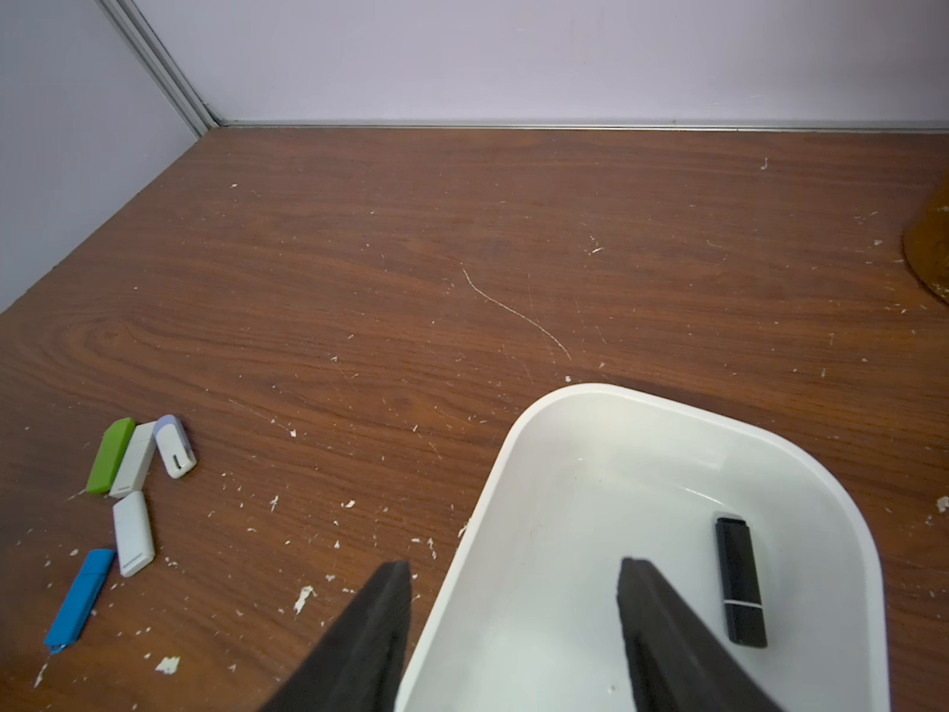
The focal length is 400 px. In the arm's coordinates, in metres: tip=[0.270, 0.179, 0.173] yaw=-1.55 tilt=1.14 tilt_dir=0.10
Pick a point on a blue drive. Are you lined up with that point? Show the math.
Blue drive: at (97, 562)
Going straight down, the gripper lands at: (550, 648)
Offset right in the picture ≈ -0.314 m
Offset up in the picture ≈ 0.048 m
Picture right, in the arm's axes = (cos(yaw), sin(yaw)) = (cos(-1.55), sin(-1.55)) = (0.021, -1.000)
Picture up, in the arm's axes = (-sin(yaw), cos(yaw)) = (1.000, 0.021)
Move = offset right * picture right + offset up * picture up = -0.314 * (0.021, -1.000) + 0.048 * (1.000, 0.021) = (0.041, 0.315) m
Target = tip + move = (0.270, 0.179) + (0.041, 0.315) = (0.311, 0.494) m
Length of the move = sqrt(0.041^2 + 0.315^2) = 0.318 m
Lined up (within 0.02 m)? 0.318 >= 0.02, so no
